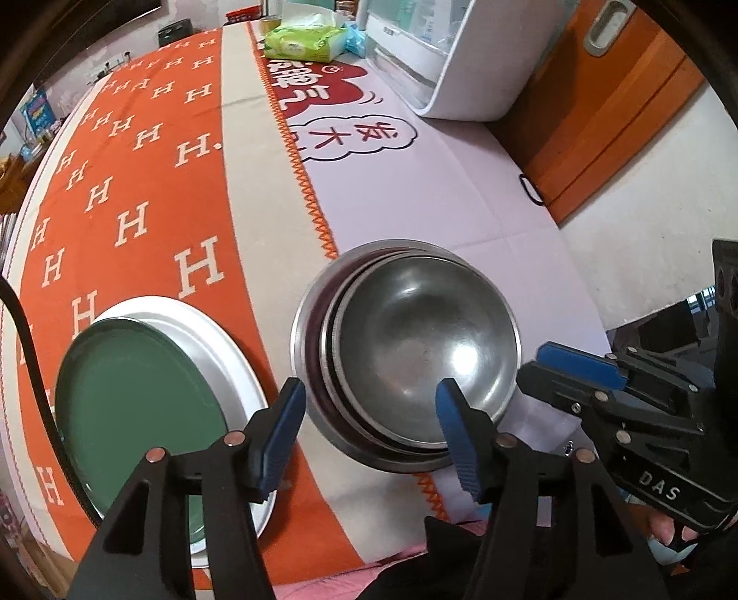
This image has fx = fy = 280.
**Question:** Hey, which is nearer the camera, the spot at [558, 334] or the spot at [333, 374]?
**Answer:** the spot at [333, 374]

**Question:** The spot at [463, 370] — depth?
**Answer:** 6.4 in

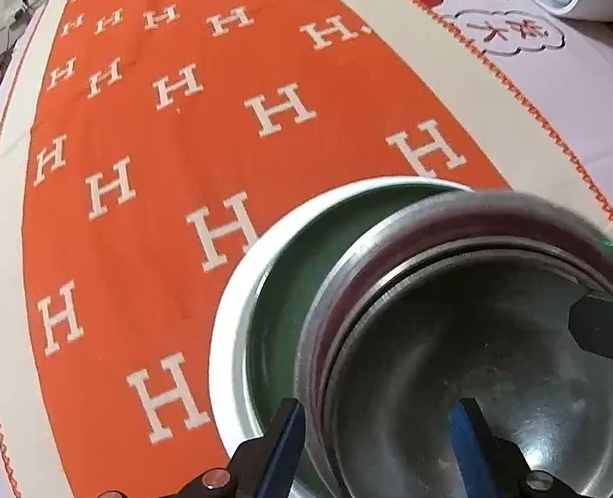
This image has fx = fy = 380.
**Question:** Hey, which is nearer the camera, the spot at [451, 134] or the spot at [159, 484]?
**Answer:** the spot at [159, 484]

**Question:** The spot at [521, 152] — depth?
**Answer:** 9.8 in

